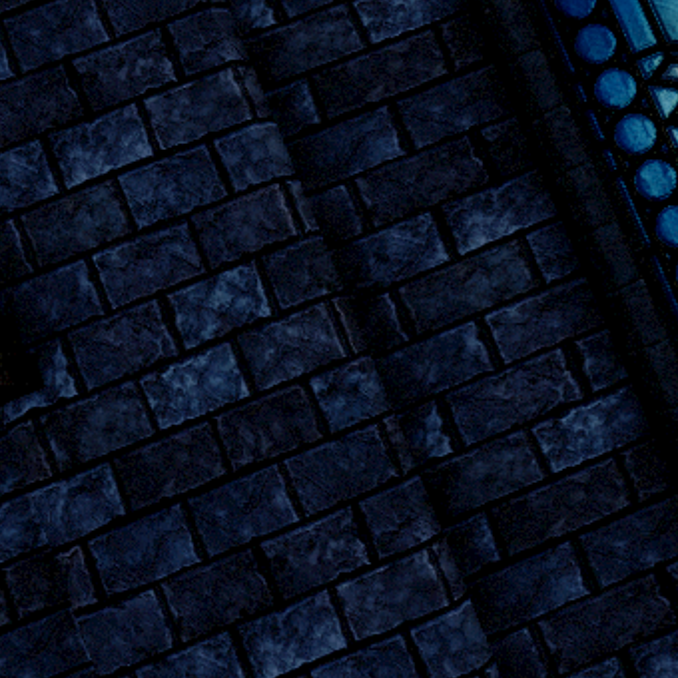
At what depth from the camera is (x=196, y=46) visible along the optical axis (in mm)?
1919

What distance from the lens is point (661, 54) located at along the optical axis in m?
2.05

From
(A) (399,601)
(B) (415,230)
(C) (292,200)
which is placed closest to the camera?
(A) (399,601)

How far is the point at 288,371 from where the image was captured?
1.82 meters

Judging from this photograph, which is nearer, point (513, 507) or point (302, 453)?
point (302, 453)

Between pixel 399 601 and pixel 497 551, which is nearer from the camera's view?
pixel 399 601

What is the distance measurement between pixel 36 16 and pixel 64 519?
1448mm

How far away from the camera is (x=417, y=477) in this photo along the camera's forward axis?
1804 mm

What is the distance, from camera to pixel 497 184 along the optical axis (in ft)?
6.68

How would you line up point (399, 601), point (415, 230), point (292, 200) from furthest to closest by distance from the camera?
point (415, 230) → point (292, 200) → point (399, 601)

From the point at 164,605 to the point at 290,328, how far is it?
0.83m

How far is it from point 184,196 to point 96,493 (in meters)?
0.87

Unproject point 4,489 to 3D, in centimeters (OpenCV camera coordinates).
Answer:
(-102, 47, 207)

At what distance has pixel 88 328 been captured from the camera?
1875 millimetres

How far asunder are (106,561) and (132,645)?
0.24 metres

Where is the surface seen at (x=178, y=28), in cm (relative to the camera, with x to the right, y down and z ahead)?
(-46, -91, 193)

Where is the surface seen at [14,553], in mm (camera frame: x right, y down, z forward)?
(-983, 658, 2053)

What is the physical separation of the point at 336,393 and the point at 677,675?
1.37m

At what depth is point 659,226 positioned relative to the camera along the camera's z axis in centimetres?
201

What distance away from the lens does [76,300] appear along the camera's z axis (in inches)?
74.2

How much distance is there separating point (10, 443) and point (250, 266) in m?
0.96

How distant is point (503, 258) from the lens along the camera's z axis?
6.61ft
